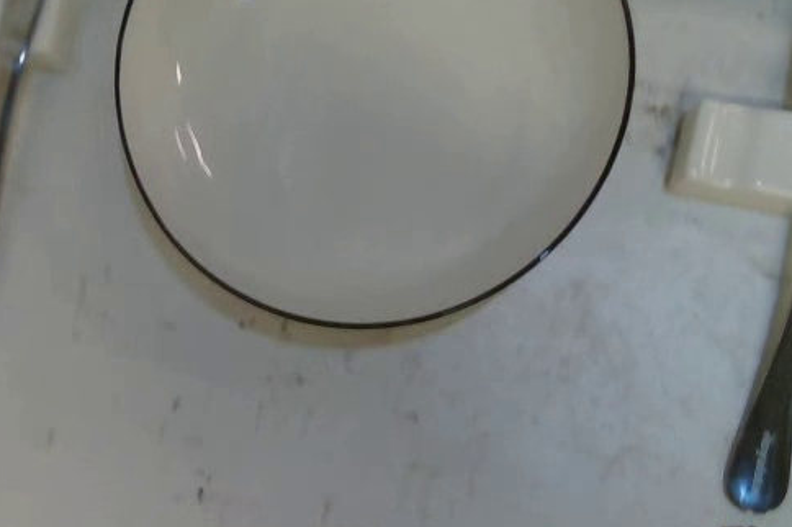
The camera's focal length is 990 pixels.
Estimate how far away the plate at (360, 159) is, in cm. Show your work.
Real size ≈ 17.4 cm
Edges: (128, 161), (612, 161)
Size in pixels = 612 - 128 = 484 px
Distance from the camera = focal length · real size / size in pixels = 990 · 17.4 / 484 = 35.6 cm
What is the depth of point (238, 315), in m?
0.39
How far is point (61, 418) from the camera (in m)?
0.39
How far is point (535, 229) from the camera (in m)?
0.36
